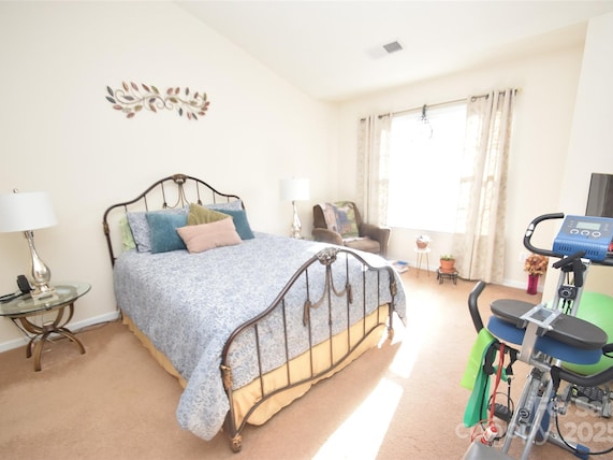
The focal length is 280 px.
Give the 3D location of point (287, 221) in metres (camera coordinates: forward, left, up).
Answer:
(4.06, 0.29, 0.12)

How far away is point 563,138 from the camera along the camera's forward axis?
276 centimetres

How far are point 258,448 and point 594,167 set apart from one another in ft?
10.2

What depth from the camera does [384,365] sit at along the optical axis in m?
1.94

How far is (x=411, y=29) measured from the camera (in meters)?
2.49

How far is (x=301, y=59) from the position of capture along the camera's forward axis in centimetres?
321

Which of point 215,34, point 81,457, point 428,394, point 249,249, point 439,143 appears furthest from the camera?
point 439,143

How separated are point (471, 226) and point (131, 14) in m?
4.09

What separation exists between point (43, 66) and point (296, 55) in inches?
90.6

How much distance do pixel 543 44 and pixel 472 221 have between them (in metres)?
1.76

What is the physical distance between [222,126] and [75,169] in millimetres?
1477

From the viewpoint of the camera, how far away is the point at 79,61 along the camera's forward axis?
2.29m

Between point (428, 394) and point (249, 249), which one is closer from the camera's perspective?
point (428, 394)

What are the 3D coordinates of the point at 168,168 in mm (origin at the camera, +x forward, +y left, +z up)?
(2855, 1440, 640)

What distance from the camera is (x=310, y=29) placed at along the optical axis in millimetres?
2708

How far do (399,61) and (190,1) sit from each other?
2174 millimetres

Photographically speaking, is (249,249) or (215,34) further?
(215,34)

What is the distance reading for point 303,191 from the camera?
342 cm

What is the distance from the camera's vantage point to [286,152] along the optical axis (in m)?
3.90

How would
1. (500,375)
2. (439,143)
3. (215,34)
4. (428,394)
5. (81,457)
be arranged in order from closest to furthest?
(500,375)
(81,457)
(428,394)
(215,34)
(439,143)

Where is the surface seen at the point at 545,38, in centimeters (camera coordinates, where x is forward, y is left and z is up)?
(245, -208, 167)

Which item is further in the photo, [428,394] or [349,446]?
[428,394]

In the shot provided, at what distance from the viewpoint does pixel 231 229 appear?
106 inches
